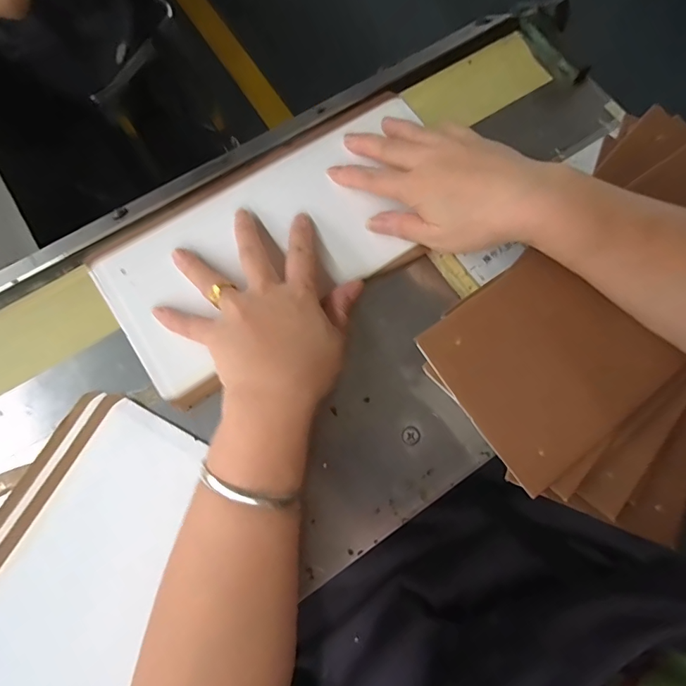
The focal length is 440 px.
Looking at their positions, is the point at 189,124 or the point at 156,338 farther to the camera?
the point at 189,124

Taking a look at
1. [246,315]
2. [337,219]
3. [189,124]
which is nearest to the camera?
[246,315]

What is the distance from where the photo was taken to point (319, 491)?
297mm

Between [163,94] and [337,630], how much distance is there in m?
1.276

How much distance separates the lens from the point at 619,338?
0.994 ft

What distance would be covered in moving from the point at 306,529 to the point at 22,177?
0.887 meters

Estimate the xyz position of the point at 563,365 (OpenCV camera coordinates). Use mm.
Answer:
(149, 15, 300)

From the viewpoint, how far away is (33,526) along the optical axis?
28.3 centimetres

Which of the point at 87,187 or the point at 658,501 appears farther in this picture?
the point at 87,187

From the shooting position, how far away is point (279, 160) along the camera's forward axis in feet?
1.198

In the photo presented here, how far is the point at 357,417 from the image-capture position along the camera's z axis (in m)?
0.312

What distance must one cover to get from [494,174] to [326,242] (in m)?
0.130

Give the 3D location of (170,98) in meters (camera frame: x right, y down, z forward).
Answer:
(-0.449, -0.638, 1.157)

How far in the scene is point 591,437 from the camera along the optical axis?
290 mm

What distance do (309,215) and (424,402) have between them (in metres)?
0.170

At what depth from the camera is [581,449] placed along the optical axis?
286 mm

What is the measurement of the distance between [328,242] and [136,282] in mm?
147

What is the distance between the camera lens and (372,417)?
0.312m

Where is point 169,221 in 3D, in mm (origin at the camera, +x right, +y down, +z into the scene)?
(-136, -95, 347)

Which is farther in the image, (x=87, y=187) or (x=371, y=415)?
(x=87, y=187)

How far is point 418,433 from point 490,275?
134mm

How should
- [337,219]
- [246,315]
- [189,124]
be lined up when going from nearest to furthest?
[246,315], [337,219], [189,124]

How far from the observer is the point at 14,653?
28.3cm
